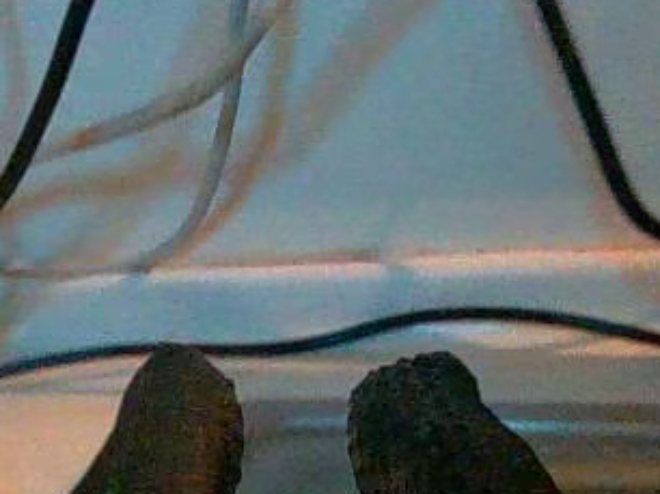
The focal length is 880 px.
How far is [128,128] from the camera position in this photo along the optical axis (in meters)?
0.30

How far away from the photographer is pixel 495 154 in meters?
0.33

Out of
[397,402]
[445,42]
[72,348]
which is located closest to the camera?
[397,402]

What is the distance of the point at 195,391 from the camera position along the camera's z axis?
0.09 metres

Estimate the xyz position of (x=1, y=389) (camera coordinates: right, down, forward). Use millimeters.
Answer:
(-139, 60, 348)

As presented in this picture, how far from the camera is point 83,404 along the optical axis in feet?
1.07

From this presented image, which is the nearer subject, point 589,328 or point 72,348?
point 589,328

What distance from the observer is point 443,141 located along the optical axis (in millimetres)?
335

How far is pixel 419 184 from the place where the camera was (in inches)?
13.51

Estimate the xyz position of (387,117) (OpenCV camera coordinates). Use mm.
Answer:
(21, -49, 336)

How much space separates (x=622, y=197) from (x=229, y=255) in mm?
156

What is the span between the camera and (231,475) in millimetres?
86

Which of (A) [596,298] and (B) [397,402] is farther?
(A) [596,298]

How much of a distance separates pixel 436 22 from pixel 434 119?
3.5cm

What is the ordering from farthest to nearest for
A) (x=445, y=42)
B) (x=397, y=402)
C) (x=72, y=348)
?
1. (x=72, y=348)
2. (x=445, y=42)
3. (x=397, y=402)

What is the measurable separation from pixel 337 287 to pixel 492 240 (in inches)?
2.51

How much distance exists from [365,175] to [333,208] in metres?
0.02

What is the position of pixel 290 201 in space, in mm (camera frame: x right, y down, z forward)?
(-17, -18, 356)

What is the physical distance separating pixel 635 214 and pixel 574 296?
3.6cm

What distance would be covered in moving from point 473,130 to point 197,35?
11.1 centimetres

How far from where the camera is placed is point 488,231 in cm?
34.3

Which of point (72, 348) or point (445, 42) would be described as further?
point (72, 348)

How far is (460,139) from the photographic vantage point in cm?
33.3
